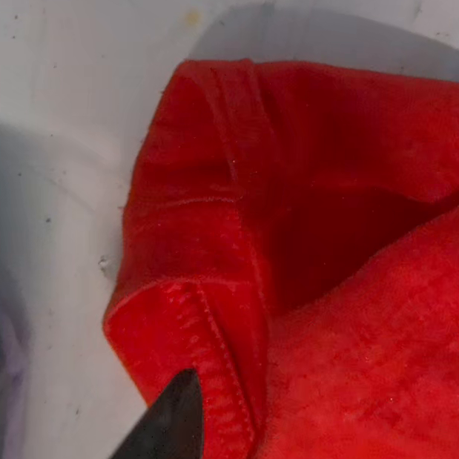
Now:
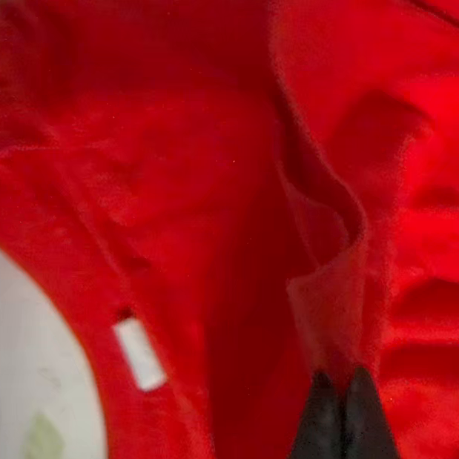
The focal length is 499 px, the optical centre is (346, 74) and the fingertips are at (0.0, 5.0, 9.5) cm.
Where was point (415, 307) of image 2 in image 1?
out of view
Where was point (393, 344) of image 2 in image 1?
out of view
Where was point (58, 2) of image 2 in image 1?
[321, 92]
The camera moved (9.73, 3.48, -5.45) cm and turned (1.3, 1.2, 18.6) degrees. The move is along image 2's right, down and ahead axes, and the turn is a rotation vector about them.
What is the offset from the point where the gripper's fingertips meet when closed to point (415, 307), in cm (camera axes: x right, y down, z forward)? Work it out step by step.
Same point in image 1: out of view, so can't triangulate
Estimated depth ~ 19.2 cm
Right of the camera ~ 2.7 cm
Down from the camera ~ 8.4 cm
Offset = (right, down, depth) - fingertips = (2.7, 8.4, 19.2) - (0.0, 5.0, 9.5) = (2.7, 3.4, 9.7) cm
Between the fingers? no
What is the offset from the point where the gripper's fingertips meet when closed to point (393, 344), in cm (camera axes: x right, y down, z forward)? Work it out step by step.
Same point in image 1: out of view, so can't triangulate
Estimated depth ~ 19.2 cm
Right of the camera ~ 1.8 cm
Down from the camera ~ 9.7 cm
Offset = (right, down, depth) - fingertips = (1.8, 9.7, 19.2) - (0.0, 5.0, 9.5) = (1.8, 4.7, 9.7) cm
Between the fingers? no
